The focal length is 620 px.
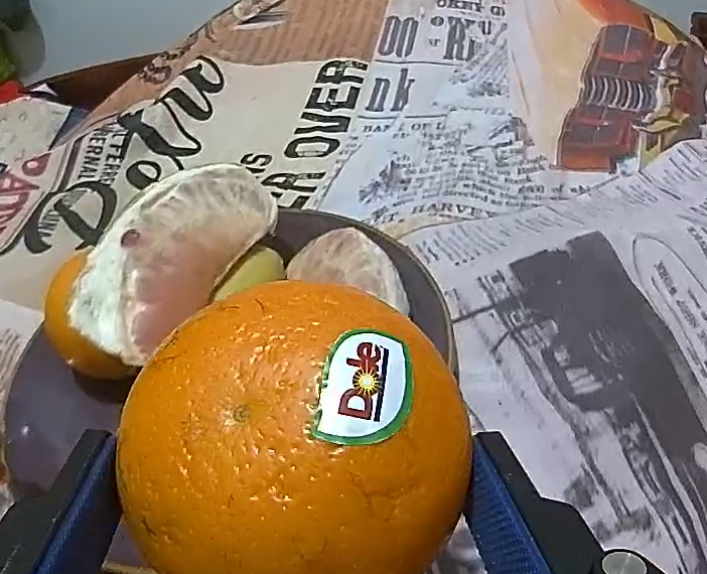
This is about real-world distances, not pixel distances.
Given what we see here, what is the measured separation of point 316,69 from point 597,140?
24.8 cm

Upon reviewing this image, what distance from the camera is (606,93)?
42.0cm

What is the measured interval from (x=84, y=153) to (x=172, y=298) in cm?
28.4

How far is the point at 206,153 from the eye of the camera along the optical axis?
1.514 ft

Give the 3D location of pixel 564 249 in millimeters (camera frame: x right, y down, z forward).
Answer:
(99, -18, 280)

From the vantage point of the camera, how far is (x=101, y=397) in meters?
0.26

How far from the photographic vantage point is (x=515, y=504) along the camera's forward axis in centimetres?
9.1

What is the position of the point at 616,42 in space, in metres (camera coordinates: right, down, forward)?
(0.237, -0.214, 0.488)

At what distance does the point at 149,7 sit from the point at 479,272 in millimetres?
1497

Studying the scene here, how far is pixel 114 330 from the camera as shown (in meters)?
0.21

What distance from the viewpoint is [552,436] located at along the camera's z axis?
0.21 m

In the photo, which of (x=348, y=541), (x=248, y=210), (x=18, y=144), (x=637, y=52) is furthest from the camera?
(x=18, y=144)

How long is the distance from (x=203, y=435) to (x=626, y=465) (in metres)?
0.17

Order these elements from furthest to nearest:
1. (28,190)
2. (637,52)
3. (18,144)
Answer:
1. (18,144)
2. (637,52)
3. (28,190)

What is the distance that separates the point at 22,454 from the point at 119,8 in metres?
1.55

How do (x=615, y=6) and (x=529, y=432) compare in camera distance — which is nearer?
(x=529, y=432)

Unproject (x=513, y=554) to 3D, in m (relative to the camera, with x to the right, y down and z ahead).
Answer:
(0.025, 0.040, 0.086)

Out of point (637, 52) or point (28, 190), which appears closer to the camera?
point (28, 190)

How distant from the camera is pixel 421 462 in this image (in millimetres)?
93

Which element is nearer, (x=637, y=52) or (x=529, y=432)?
(x=529, y=432)

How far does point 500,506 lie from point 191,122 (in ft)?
1.51

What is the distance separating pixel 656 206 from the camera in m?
0.31

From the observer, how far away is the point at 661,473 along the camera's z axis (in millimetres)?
201
